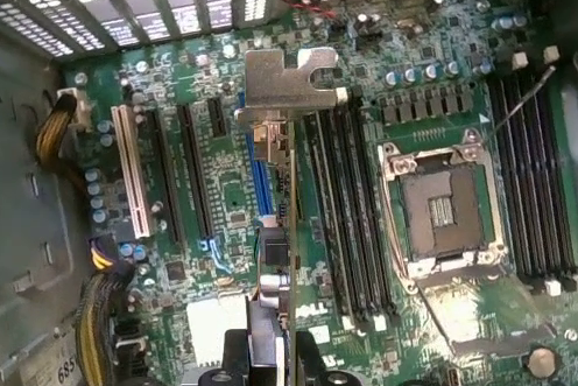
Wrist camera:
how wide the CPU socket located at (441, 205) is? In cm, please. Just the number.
7.6
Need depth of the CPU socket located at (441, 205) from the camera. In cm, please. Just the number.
30.4
